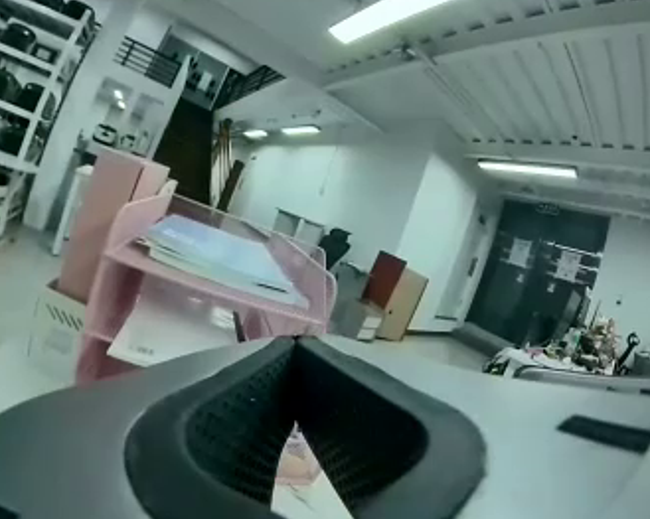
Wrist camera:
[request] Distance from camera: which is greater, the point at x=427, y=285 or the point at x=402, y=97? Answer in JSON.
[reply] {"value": "point at x=427, y=285"}
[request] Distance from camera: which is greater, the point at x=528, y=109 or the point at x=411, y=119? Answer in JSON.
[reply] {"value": "point at x=411, y=119"}
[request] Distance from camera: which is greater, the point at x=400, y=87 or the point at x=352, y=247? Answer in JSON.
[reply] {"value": "point at x=352, y=247"}
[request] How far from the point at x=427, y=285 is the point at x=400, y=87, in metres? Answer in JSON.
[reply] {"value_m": 2.64}
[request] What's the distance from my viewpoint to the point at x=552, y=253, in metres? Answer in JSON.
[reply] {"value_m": 4.34}
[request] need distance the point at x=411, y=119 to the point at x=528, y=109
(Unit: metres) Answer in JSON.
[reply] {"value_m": 1.57}
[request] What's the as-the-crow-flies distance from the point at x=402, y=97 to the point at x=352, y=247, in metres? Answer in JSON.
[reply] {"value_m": 2.08}
